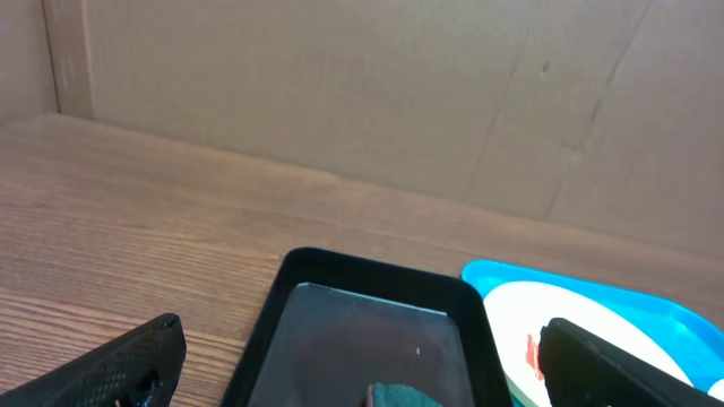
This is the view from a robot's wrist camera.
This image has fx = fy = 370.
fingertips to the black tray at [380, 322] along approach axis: 18.9 centimetres
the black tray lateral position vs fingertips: right: 1.6 centimetres
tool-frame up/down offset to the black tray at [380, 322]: down: 17.8 centimetres
